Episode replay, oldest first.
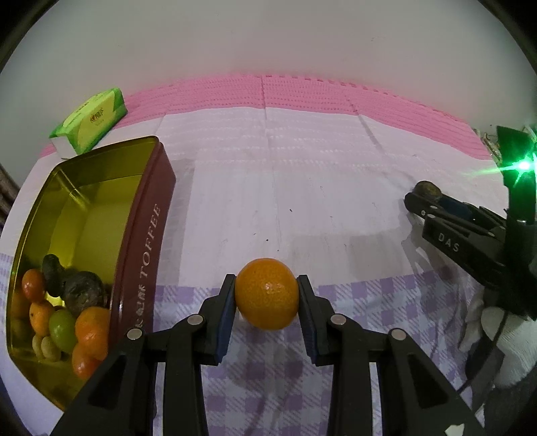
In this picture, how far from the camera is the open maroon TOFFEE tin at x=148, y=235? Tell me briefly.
Its depth is about 13.3 centimeters.
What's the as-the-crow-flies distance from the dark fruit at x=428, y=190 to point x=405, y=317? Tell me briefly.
13.6 centimeters
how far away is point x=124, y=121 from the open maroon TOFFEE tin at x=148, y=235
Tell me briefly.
Roughly 29.3 centimeters.
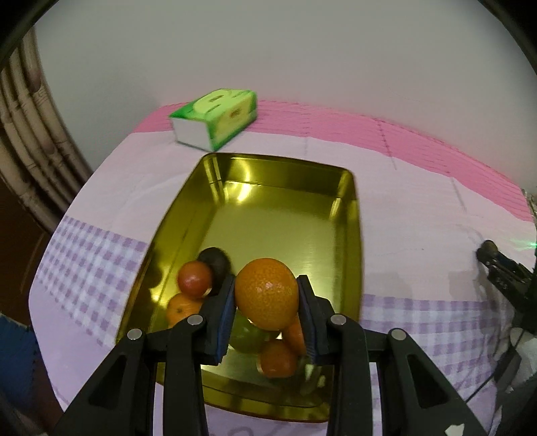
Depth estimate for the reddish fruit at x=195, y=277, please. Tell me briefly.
Approximately 14.8 centimeters.
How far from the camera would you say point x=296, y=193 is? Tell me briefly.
It's 25.3 centimeters away.
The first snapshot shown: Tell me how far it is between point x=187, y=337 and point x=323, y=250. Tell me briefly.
That's roughly 12.1 centimeters.
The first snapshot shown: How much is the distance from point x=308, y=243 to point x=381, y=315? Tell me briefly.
I'd say 8.4 centimeters.
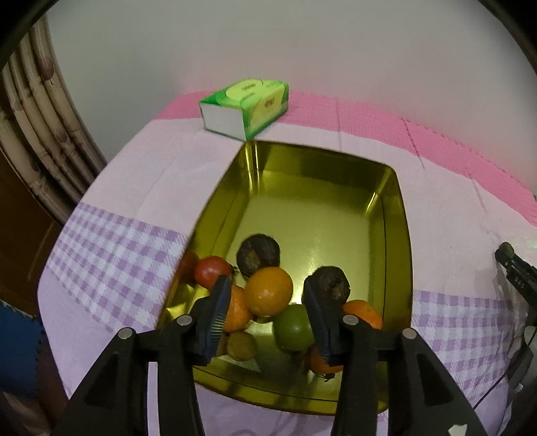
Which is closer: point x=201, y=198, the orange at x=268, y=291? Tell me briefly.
It's the orange at x=268, y=291.
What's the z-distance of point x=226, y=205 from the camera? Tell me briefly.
Roughly 21.2 centimeters from the viewpoint.
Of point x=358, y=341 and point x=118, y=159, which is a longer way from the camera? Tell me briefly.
The farther one is point x=118, y=159.
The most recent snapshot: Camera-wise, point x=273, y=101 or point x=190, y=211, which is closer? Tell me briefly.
The nearer one is point x=190, y=211.
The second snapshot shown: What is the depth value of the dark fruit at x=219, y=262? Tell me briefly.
The dark fruit at x=219, y=262 sits about 17.0 centimeters away.
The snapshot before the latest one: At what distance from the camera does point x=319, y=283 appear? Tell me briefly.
Close to 19.0 centimeters.
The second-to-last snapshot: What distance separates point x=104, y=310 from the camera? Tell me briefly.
The camera is 16.9 centimeters from point x=104, y=310.
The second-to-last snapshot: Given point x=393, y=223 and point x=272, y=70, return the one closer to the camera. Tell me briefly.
Closer: point x=393, y=223
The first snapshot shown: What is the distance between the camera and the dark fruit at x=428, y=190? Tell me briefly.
Depth: 17.2 centimeters.
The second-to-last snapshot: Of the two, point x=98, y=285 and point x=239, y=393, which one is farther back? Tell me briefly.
Point x=98, y=285 is the more distant one.
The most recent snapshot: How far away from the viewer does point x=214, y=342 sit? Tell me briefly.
I'd estimate 7.5 centimeters.
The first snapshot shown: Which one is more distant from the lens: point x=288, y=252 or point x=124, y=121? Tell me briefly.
Probably point x=124, y=121.
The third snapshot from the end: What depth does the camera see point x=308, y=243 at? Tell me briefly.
Point x=308, y=243 sits about 16.1 centimeters away.
